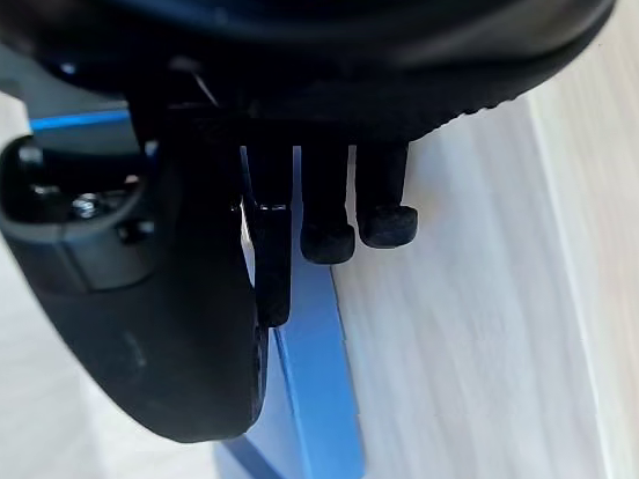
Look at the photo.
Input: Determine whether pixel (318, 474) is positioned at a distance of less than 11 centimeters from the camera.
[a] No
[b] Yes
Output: a
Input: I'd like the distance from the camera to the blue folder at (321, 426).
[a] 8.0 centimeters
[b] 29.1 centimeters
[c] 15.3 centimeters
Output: c
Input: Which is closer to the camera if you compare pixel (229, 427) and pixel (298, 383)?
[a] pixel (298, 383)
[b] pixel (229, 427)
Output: b
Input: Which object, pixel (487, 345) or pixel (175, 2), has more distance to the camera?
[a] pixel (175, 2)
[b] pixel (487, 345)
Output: b
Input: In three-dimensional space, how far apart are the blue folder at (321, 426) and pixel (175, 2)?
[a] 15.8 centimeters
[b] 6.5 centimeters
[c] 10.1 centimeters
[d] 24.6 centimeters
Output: a
